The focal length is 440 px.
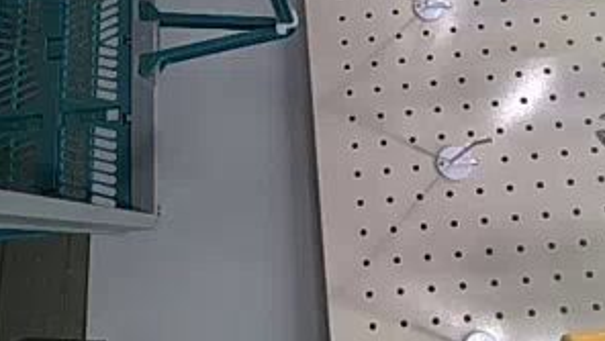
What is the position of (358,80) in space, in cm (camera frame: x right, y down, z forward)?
(5.9, -9.4, 45.9)

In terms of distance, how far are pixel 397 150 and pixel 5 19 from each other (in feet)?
1.18

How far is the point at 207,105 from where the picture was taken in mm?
512

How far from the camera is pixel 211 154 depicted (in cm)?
49.8

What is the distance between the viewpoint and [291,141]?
0.49 meters

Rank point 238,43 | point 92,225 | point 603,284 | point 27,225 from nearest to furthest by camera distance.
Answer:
point 27,225 < point 92,225 < point 238,43 < point 603,284

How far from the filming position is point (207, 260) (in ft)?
1.55

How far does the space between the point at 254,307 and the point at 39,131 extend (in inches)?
9.89

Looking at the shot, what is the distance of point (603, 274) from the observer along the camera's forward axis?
0.39m

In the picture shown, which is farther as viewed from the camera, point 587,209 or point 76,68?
point 587,209

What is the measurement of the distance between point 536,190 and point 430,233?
0.362 feet

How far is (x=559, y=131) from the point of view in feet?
1.37

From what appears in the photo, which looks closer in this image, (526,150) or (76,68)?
(76,68)

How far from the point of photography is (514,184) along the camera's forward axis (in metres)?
0.41

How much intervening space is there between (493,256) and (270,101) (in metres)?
0.28

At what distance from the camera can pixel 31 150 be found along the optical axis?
13.82 inches

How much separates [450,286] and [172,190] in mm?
307

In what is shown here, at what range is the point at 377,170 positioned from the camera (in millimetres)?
436

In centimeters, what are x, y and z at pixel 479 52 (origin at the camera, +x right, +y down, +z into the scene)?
(18.4, -12.4, 44.7)

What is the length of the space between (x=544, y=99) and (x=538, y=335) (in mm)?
228

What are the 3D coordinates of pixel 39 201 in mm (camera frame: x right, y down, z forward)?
(-123, 14, 215)

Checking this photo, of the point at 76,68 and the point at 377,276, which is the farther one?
the point at 377,276

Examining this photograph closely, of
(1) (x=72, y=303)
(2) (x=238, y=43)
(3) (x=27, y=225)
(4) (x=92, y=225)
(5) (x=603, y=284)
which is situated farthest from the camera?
(1) (x=72, y=303)
